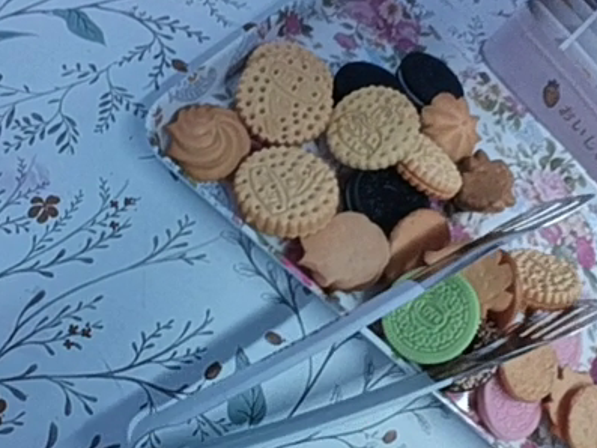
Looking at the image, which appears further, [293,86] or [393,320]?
[293,86]

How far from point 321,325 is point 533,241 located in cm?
15.8

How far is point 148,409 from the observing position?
0.189 m

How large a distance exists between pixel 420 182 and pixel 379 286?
5.4 cm

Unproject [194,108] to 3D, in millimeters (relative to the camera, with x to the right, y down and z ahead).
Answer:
(-48, -55, 236)

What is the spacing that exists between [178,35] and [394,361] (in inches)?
8.20

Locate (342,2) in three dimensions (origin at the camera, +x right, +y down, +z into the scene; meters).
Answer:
(0.032, -0.151, 0.329)

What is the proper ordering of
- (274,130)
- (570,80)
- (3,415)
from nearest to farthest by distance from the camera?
(3,415) → (274,130) → (570,80)

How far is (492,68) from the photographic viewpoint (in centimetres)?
36.5

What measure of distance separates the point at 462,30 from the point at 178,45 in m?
0.227

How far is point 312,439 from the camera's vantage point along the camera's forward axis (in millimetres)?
207

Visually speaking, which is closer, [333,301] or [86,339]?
[86,339]

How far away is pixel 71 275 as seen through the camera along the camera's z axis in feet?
0.654

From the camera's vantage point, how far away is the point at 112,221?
0.215 m

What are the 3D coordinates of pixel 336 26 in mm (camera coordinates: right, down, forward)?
(26, -127, 314)

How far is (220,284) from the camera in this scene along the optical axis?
22.1 centimetres

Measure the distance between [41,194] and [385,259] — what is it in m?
0.156

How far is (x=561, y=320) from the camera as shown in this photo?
0.234 m

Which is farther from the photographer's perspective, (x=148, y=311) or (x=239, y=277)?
(x=239, y=277)

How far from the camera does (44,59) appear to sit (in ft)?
0.774

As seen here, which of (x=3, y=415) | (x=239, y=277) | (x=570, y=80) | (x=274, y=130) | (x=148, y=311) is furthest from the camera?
(x=570, y=80)

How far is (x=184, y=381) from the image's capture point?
199mm

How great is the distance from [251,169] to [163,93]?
66 millimetres
